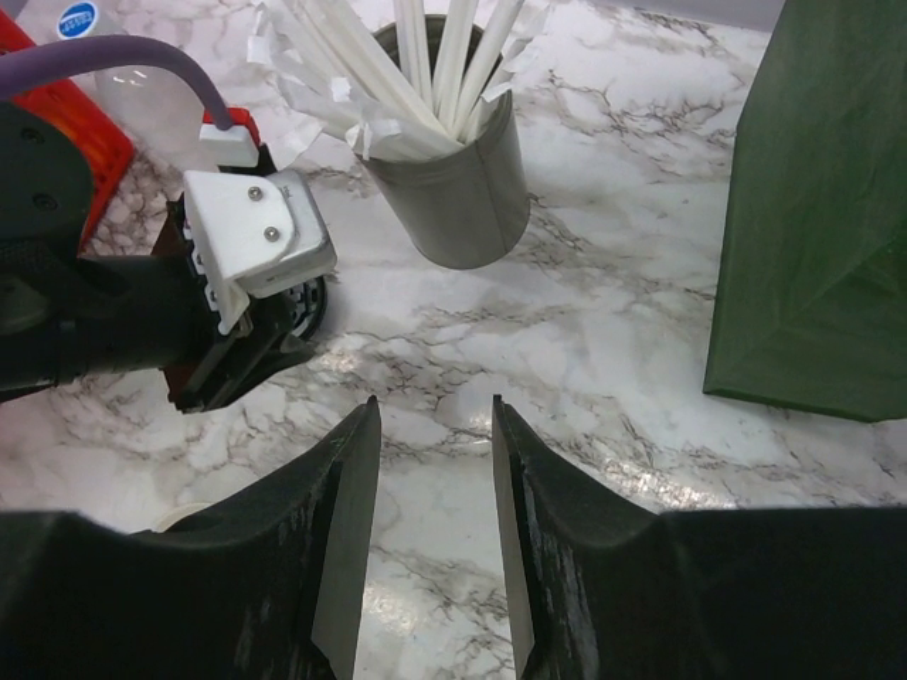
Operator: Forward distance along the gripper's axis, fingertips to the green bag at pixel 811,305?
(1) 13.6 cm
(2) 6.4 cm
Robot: 2
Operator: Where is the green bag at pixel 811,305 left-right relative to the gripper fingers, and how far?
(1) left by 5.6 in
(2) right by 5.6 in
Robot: 2
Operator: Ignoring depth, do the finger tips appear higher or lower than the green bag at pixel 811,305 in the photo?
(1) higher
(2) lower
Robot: 2
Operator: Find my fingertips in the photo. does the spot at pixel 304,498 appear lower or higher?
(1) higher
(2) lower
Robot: 2
